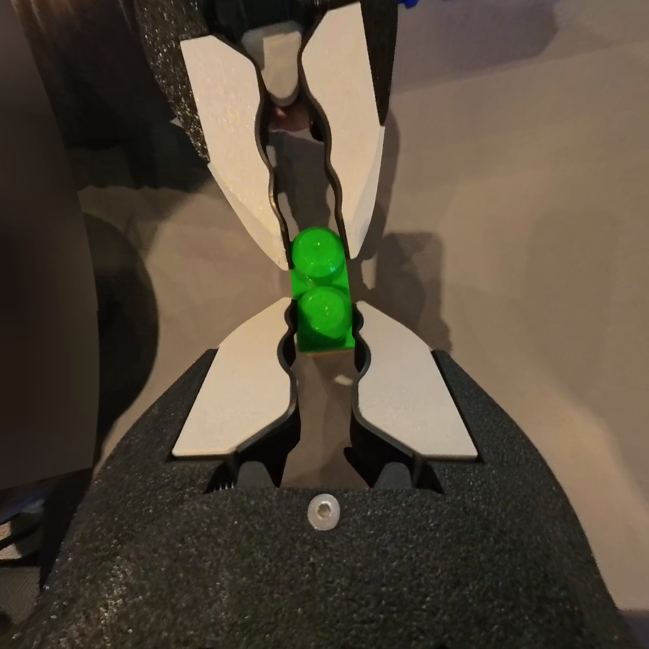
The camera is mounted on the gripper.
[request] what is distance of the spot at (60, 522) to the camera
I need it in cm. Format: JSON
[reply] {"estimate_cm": 20.2}
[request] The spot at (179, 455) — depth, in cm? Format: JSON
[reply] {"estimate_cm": 6.2}
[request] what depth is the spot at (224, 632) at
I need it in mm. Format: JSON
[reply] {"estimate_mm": 36}
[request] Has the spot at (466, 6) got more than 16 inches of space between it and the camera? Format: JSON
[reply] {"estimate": false}
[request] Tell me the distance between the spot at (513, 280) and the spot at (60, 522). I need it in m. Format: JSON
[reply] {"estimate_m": 0.379}
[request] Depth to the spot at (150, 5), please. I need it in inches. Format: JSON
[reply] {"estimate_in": 3.9}
